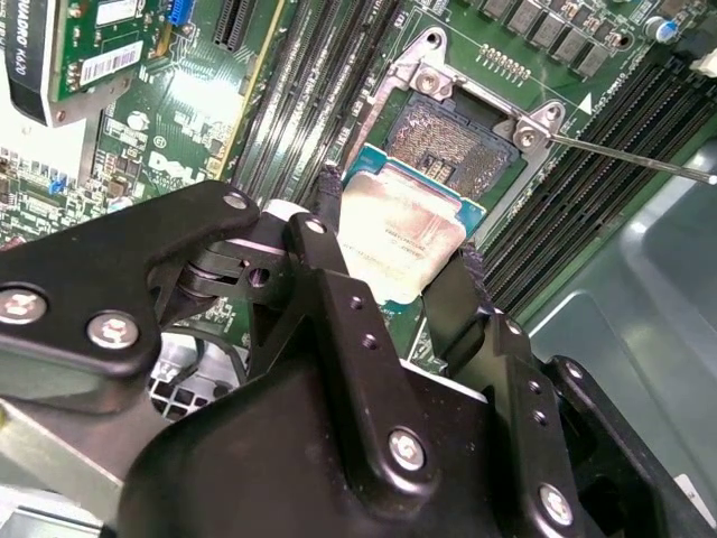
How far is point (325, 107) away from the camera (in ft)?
0.580

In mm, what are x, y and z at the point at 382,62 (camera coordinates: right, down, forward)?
(10, -77, 168)

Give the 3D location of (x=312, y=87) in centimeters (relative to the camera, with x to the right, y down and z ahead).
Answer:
(-1.7, -6.9, 17.2)

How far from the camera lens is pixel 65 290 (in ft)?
0.205

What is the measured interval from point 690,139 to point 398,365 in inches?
6.97

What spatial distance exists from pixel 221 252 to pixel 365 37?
10.9 centimetres

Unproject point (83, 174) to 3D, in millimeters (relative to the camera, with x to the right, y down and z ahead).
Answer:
(-121, -41, 196)

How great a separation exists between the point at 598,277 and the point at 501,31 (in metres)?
0.118

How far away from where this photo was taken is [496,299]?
0.228m

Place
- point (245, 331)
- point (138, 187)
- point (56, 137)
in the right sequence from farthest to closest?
point (245, 331)
point (138, 187)
point (56, 137)

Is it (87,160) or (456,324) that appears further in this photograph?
(87,160)

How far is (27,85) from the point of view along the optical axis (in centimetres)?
11.1

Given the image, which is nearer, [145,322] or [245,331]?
[145,322]

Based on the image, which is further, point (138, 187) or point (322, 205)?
point (138, 187)

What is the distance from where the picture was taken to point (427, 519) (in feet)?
0.203

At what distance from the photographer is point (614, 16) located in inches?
6.13

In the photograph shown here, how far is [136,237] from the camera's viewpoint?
0.258ft

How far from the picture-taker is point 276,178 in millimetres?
194

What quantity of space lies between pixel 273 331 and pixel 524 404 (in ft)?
0.179

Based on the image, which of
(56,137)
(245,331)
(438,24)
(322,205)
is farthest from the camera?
(245,331)

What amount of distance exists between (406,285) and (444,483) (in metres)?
0.088

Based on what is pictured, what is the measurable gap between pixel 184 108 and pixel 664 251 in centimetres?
20.7

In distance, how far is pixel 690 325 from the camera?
159 mm
